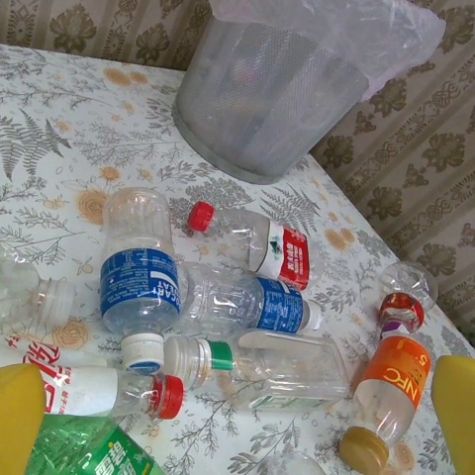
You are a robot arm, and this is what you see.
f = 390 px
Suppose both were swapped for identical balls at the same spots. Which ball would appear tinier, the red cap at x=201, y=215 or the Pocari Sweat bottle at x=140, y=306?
the red cap
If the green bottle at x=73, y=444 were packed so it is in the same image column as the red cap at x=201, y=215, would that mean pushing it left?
no
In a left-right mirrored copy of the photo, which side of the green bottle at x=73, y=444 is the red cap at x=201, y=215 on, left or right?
left
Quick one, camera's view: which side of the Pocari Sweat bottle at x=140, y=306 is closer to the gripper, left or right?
right
